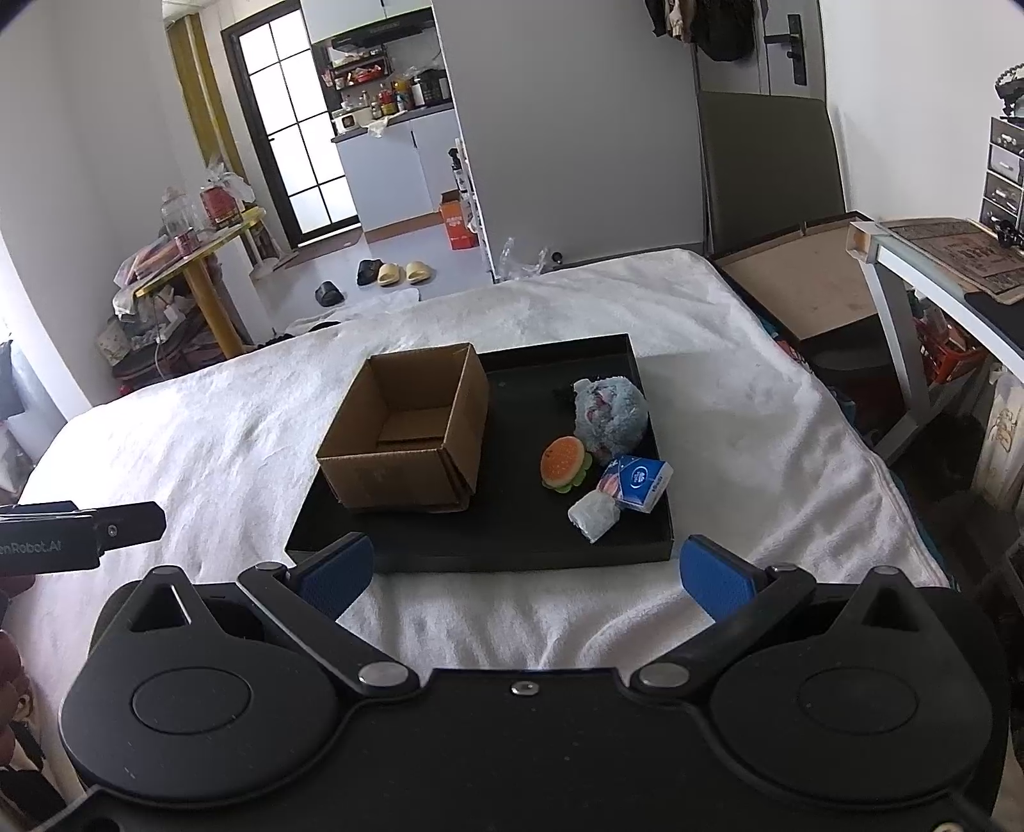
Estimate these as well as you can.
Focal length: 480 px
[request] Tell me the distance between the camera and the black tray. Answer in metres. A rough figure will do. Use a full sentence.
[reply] The camera's distance to the black tray comes out to 0.46 m.
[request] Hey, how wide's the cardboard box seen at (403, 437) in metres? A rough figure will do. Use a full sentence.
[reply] The physical width of the cardboard box seen at (403, 437) comes out to 0.17 m.
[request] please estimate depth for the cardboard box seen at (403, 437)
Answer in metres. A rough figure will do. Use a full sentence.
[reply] The z-distance from the camera to the cardboard box seen at (403, 437) is 0.57 m.
